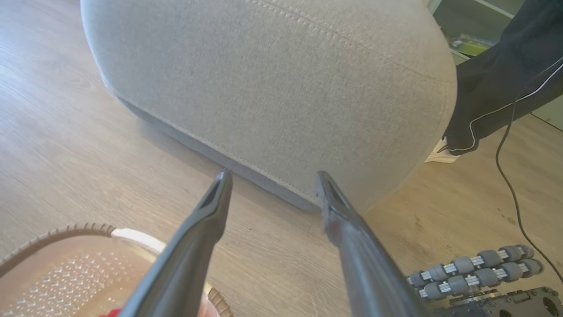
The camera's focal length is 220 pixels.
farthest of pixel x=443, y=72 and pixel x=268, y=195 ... Pixel x=268, y=195.
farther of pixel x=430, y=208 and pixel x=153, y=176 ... Pixel x=430, y=208.
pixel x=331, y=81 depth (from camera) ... 23 cm.
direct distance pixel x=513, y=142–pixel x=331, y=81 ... 136 cm.
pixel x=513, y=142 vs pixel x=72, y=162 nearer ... Pixel x=72, y=162.
